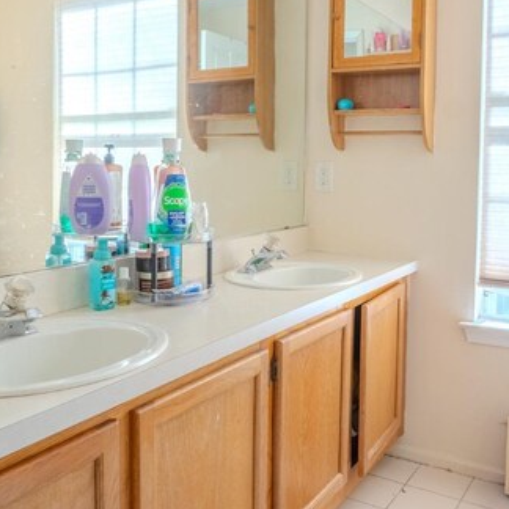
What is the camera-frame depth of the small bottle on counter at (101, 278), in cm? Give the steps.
Edge pixels: (102, 237), (102, 310)
Actual size parallel to the image plane ~ 18.8 cm
Size in pixels = 310 - 237 = 73 px
Focal length ~ 590 px
Distance = focal length * actual size / size in pixels = 590 * 18.8 / 73 = 151.9 cm
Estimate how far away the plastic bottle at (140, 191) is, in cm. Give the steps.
Edge pixels: (140, 151), (140, 242)
Actual size parallel to the image plane ~ 27.6 cm
Size in pixels = 242 - 151 = 91 px
Distance = focal length * actual size / size in pixels = 590 * 27.6 / 91 = 178.9 cm
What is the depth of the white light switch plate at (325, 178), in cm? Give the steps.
Edge pixels: (324, 161), (324, 192)
Actual size parallel to the image plane ~ 13.8 cm
Size in pixels = 192 - 161 = 31 px
Distance = focal length * actual size / size in pixels = 590 * 13.8 / 31 = 262.6 cm
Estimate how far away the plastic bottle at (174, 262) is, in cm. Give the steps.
Edge pixels: (171, 243), (180, 284)
Actual size parallel to the image plane ~ 11.8 cm
Size in pixels = sqrt((180 - 171)**2 + (284 - 243)**2) = 42 px
Distance = focal length * actual size / size in pixels = 590 * 11.8 / 42 = 165.8 cm
